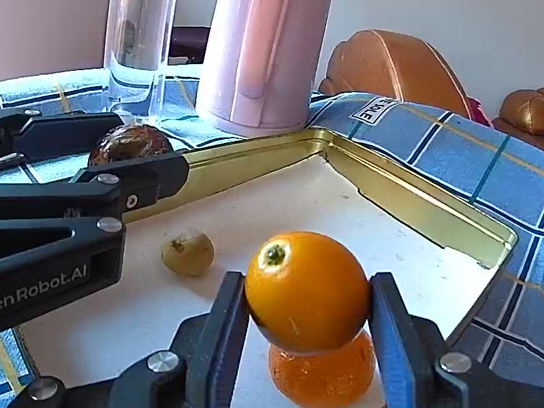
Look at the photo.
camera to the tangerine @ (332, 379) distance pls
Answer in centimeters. 15.3 centimeters
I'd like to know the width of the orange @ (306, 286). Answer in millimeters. 32 millimeters
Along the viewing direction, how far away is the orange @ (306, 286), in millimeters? 98 millimeters
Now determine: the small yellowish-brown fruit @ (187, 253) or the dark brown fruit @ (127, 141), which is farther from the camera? The small yellowish-brown fruit
